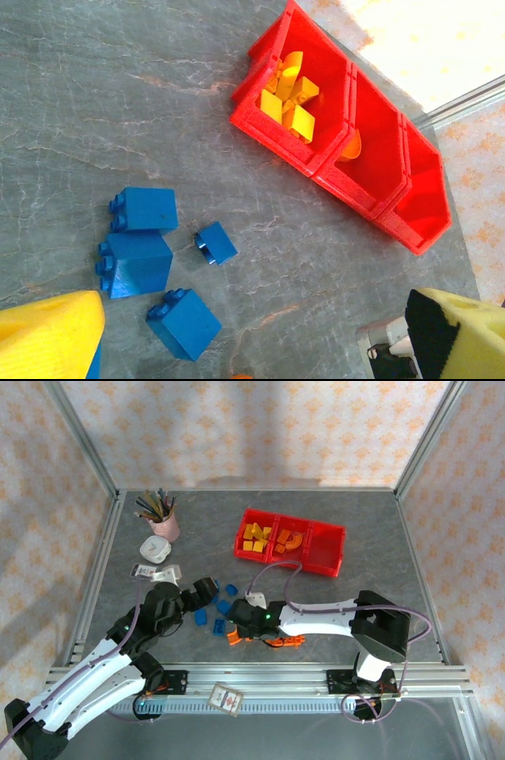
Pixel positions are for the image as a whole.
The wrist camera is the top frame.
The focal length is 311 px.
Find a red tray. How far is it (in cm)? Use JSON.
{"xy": [272, 134], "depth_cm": 33.5}
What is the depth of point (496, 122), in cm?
74.6
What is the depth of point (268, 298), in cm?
30.8
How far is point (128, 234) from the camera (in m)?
0.221
